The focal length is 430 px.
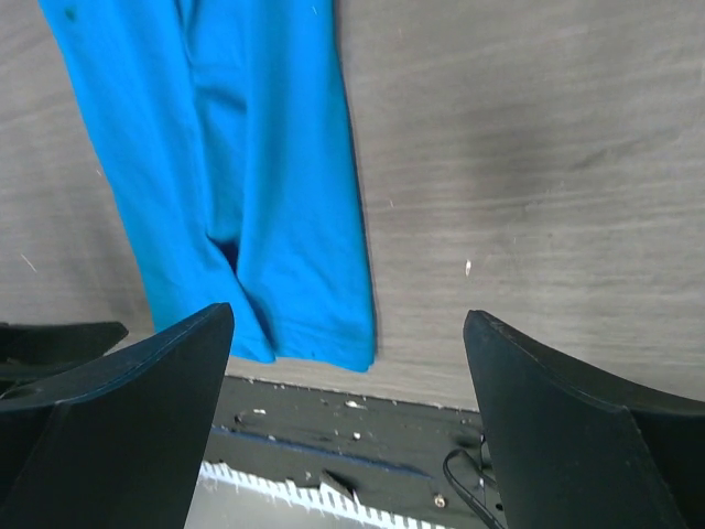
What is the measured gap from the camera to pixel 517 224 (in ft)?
0.70

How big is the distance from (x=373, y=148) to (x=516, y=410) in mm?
164

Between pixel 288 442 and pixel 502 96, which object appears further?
pixel 288 442

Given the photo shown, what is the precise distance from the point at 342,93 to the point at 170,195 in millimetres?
151

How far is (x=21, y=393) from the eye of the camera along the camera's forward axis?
0.07 m

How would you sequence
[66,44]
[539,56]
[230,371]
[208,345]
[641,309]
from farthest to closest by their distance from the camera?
[230,371]
[66,44]
[641,309]
[539,56]
[208,345]

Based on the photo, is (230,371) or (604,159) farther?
(230,371)

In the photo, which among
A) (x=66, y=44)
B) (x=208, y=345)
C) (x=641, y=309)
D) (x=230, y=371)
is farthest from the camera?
(x=230, y=371)

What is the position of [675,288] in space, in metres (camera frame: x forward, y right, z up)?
(0.196, 0.148, -0.011)

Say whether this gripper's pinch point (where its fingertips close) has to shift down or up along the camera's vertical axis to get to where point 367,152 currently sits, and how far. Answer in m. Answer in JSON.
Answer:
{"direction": "up", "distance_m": 0.078}

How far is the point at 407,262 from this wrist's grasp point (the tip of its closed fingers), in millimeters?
106

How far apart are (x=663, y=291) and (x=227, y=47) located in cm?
25.5

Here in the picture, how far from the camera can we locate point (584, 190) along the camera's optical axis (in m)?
0.20

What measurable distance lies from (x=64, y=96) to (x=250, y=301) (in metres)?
0.21

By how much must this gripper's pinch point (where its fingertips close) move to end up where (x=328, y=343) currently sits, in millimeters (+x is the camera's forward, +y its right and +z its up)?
(131, -14, -33)

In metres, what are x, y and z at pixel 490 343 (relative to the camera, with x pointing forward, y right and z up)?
(0.120, 0.038, -0.022)

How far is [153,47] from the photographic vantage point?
0.848 ft

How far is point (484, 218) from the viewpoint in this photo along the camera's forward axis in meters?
0.22

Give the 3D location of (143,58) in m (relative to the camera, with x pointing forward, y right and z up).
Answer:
(0.265, -0.131, 0.127)

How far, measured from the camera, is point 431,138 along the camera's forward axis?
0.22 m

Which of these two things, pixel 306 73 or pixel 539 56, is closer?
pixel 539 56

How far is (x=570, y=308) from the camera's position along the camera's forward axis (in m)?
0.22

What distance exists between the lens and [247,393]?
0.35 metres

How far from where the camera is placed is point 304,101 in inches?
9.04

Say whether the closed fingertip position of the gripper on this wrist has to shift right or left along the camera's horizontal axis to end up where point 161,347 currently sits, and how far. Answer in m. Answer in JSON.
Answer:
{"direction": "left", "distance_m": 0.042}

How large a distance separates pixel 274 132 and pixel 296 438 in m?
0.24

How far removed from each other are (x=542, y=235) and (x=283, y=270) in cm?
15.5
